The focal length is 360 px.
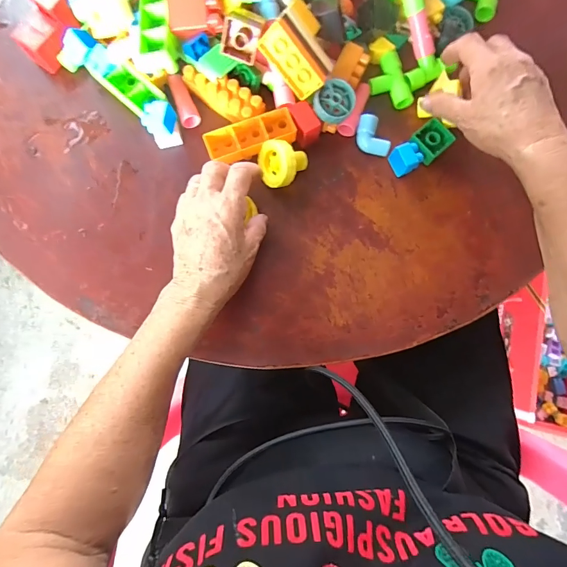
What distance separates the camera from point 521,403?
0.706 metres

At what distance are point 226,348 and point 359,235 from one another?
0.176 m

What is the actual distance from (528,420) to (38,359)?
3.619 ft

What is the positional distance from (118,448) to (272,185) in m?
0.265

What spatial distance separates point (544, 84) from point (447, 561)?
350mm

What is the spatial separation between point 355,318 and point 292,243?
9.9cm

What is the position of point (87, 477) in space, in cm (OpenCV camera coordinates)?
(-13.2, 13.0, 24.5)

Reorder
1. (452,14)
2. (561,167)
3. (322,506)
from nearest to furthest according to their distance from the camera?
1. (322,506)
2. (561,167)
3. (452,14)

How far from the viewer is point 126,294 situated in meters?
0.356

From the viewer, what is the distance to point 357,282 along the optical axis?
14.51 inches

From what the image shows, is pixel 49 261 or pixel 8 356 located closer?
pixel 49 261

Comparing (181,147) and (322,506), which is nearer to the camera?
(322,506)

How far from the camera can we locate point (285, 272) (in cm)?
36.8

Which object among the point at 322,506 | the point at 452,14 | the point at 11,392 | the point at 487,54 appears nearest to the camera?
the point at 322,506

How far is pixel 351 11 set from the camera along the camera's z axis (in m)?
0.393

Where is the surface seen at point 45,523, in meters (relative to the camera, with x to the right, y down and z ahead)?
(-0.150, 0.152, 0.231)

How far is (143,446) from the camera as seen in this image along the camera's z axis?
0.273 metres

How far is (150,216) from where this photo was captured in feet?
1.243

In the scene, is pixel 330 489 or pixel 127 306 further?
pixel 127 306

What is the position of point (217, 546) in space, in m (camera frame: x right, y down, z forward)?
(-0.038, 0.151, 0.210)

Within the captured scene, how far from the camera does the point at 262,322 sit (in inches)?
14.14

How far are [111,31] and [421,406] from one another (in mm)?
504

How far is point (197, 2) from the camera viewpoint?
0.339m
